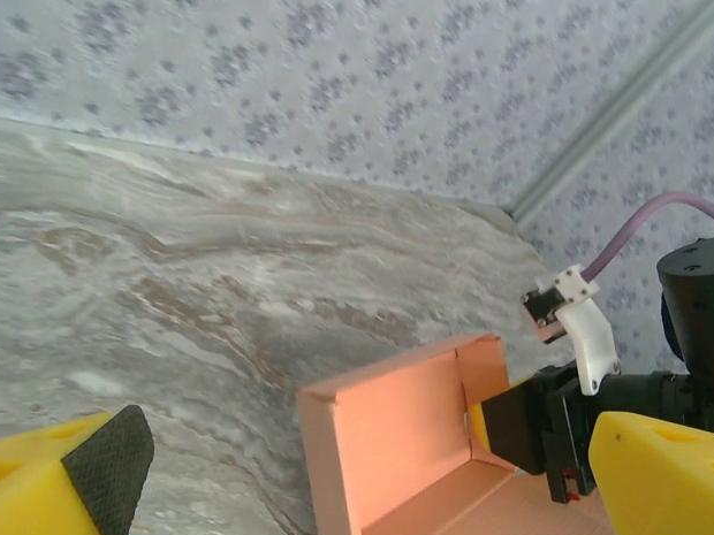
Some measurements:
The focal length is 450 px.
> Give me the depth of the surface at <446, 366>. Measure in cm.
~34.2 cm.
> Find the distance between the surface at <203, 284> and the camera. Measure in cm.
~38.7 cm.
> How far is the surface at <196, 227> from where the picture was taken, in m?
~0.427 m.
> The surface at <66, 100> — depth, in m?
~0.428 m.
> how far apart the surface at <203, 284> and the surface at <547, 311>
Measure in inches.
~10.7 in.
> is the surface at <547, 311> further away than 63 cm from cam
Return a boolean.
False
